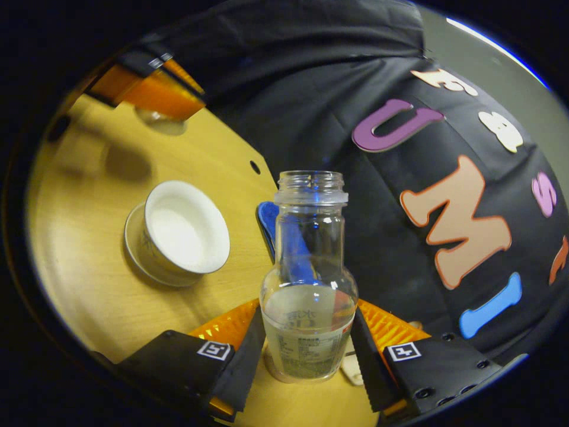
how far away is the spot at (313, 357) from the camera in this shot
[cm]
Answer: 8.6 cm from the camera.
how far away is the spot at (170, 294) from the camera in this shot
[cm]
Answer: 14.6 cm from the camera.
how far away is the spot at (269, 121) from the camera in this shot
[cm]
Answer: 81.7 cm from the camera.
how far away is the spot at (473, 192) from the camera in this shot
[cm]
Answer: 35.7 cm from the camera.
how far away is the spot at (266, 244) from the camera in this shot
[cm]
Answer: 40.0 cm from the camera.
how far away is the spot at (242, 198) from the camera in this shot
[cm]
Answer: 42.9 cm from the camera.
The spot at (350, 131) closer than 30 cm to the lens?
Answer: no
